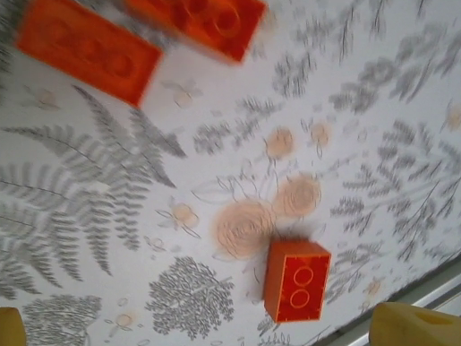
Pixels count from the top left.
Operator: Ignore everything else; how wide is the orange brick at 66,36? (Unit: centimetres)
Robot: roughly 3.1 centimetres
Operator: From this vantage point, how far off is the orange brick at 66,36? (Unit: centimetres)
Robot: The depth is 16.6 centimetres.
